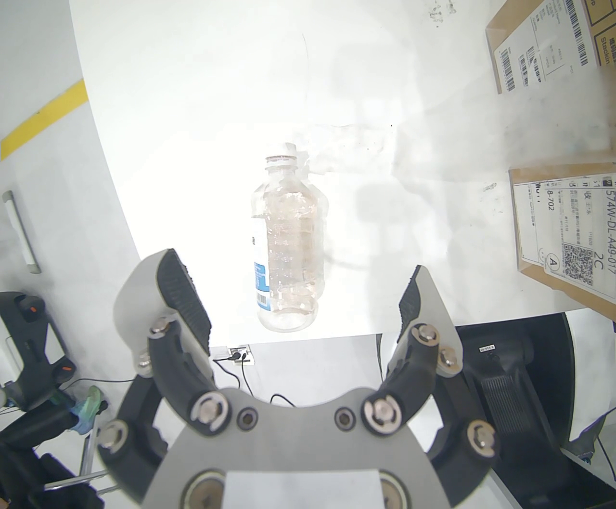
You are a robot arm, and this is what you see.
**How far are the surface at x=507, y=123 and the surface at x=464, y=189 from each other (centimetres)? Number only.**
6.8

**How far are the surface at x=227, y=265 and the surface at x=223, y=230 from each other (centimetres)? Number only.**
4.6

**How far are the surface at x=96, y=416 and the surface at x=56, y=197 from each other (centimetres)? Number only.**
140.7

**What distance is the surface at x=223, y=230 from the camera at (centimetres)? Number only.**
28.6

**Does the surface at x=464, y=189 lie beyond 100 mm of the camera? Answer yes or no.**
Yes.

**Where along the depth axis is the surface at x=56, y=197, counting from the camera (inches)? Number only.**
41.8

